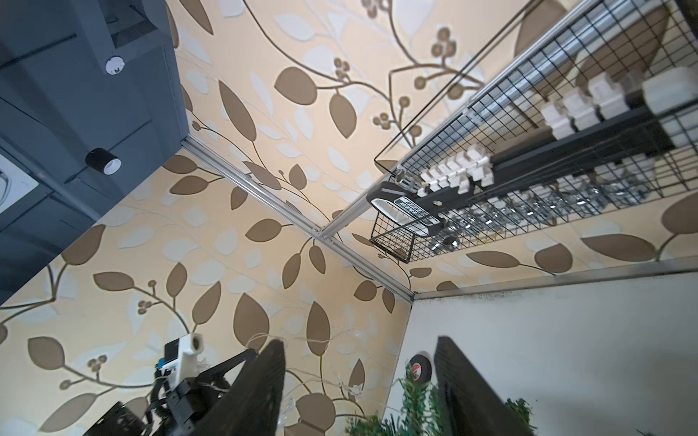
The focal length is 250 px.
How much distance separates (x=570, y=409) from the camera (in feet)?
1.322

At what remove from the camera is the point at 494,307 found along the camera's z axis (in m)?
0.616

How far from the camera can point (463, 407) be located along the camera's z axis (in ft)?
0.204

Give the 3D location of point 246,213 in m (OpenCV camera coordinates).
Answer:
(-0.343, -0.016, 0.827)

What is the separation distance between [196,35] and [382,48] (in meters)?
0.383

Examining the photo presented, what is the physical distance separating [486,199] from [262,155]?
0.589m

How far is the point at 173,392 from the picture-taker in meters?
0.376

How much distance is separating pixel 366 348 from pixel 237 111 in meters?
0.790

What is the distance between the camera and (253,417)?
2.84 inches

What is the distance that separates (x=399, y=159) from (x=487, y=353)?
0.475 m

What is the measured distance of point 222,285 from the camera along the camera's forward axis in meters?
0.739

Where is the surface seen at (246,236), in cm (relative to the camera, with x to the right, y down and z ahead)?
(-33.1, 5.4, 80.6)

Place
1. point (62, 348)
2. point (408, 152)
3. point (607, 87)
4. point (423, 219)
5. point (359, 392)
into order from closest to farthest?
1. point (607, 87)
2. point (423, 219)
3. point (408, 152)
4. point (62, 348)
5. point (359, 392)

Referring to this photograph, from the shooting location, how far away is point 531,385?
465 mm

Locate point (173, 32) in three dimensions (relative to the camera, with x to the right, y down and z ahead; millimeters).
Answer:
(-357, -352, 500)

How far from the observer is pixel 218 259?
0.753 metres

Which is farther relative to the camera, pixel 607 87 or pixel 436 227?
pixel 436 227

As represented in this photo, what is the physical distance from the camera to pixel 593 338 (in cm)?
42.3

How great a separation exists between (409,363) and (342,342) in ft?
0.729

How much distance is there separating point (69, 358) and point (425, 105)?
90.2cm

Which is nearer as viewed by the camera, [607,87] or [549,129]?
[607,87]

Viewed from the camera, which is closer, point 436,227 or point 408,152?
point 436,227

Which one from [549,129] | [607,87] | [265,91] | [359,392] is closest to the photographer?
[607,87]
